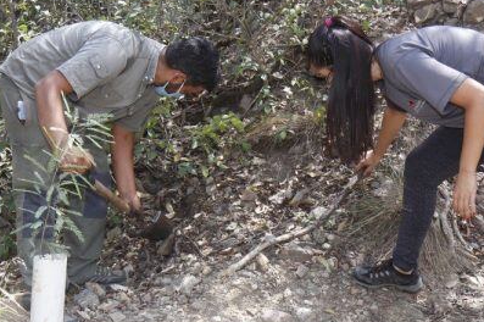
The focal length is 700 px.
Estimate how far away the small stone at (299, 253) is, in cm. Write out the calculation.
Edge pixels: (280, 249), (313, 256)
Real size: about 15.8 cm
Size in pixels = sqrt((313 - 280)^2 + (256 - 249)^2) = 34 px
Depth = focal length * real size / size in pixels = 700 * 15.8 / 34 = 325.3 cm
